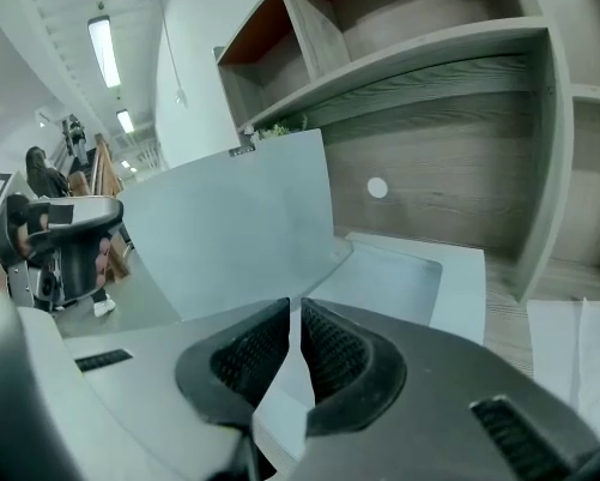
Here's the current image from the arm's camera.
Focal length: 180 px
Distance of the sheet seen at (387, 281) from the lens? Give it in centimeters. Format: JSON
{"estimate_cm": 29.3}
How much more distant from the viewpoint is the spot at (351, 97) than the spot at (279, 306)? Give it in centimeters. Format: JSON
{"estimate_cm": 18.3}
closest to cam between the spot at (413, 70) and the spot at (388, 124)? Format: JSON
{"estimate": "spot at (413, 70)"}
which of the spot at (371, 323) and the spot at (416, 250) does the camera see from farther away
Format: JSON
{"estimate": "spot at (416, 250)"}
distance from camera to the spot at (343, 104)? Give it in centimeters. Format: JSON
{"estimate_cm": 30.6}
